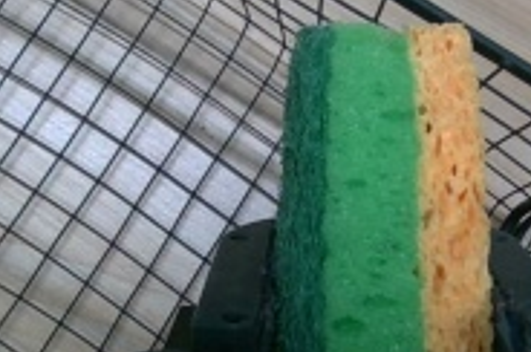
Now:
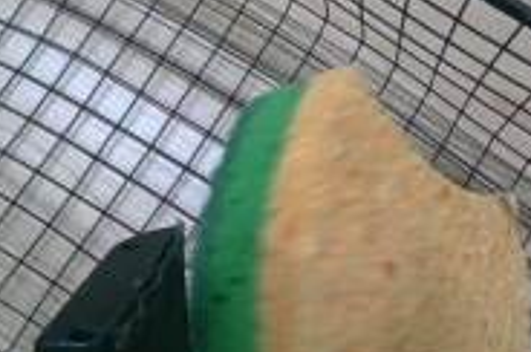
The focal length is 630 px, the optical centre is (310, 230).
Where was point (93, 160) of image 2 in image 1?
out of view
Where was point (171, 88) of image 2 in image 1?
[8, 46]
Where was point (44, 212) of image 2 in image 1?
out of view
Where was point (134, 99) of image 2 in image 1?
out of view
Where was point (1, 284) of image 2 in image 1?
out of view
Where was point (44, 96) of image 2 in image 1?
out of view
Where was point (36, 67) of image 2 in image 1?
out of view
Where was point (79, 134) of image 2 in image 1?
out of view
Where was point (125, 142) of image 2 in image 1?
out of view
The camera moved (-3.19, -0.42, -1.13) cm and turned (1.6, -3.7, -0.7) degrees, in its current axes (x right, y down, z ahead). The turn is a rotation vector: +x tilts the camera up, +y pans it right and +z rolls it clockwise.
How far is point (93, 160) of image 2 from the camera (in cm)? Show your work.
In image 1: out of view, so can't triangulate
Estimated depth ≈ 19.8 cm
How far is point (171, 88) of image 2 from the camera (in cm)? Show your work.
In image 1: (8, 46)
Lens distortion: small
Without the rotation = (8, 46) rotated by (-1.6, 3.7, 0.7) degrees = (61, 66)
Parallax in x = 61 − 171 = -110 px
Pixels from centre = 61 − 310 = -249 px
Depth = (focal length × move right − pixels from centre × move ahead) ÷ parallax = (630 × (-3.19) − (-249) × (-1.13)) ÷ (-110) = (-2009.7 − 281.37) ÷ (-110) = -2291.07 ÷ (-110) = 20.8 cm
